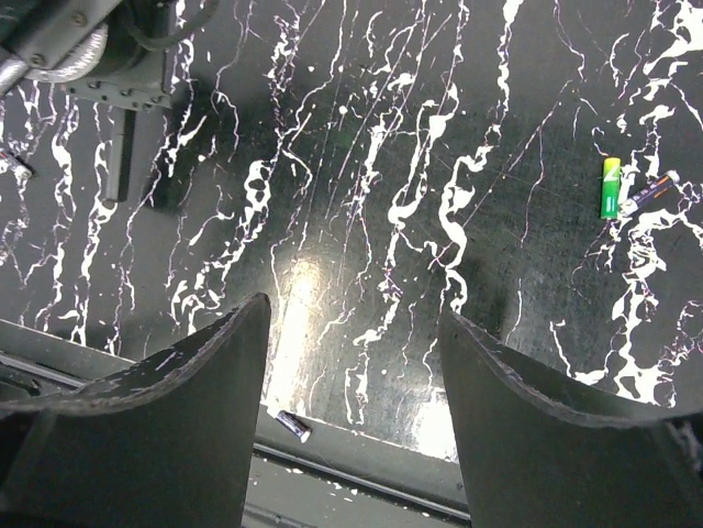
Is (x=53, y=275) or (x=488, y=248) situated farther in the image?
(x=53, y=275)

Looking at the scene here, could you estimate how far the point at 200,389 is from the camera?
3.44 inches

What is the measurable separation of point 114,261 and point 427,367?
0.999ft

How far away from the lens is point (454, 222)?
1.104 feet

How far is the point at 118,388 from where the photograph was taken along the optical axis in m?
0.084

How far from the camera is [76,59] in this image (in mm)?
203

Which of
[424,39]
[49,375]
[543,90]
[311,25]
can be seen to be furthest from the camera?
[49,375]

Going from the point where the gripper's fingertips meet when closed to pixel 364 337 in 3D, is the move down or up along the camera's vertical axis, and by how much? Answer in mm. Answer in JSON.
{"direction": "down", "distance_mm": 36}

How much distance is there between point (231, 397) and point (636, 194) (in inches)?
12.34

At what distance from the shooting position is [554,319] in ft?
1.037

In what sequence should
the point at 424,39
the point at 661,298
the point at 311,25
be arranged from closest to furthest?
the point at 661,298 < the point at 424,39 < the point at 311,25

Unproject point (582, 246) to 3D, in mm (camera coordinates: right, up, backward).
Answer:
(167, 16, -315)

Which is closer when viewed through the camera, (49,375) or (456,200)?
(456,200)

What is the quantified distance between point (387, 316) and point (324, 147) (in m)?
0.150

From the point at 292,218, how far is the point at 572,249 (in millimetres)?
222

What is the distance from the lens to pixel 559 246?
318 mm

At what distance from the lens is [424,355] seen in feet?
1.102

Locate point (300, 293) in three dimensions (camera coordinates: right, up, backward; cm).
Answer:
(-4.6, -2.0, -36.2)

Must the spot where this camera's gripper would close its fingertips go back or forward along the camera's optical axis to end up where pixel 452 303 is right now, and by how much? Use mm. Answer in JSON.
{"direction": "forward", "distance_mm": 184}

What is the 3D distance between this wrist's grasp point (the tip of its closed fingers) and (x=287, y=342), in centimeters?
22.4

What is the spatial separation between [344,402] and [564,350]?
0.172 meters

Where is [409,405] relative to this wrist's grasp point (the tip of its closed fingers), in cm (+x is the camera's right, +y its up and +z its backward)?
(4.4, -8.8, -18.7)

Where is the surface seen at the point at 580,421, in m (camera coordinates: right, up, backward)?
(0.029, -0.020, -0.056)

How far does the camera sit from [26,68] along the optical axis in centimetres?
19.9

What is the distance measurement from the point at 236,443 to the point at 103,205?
0.383m

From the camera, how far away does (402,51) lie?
354 mm

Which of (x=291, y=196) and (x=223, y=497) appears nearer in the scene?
(x=223, y=497)
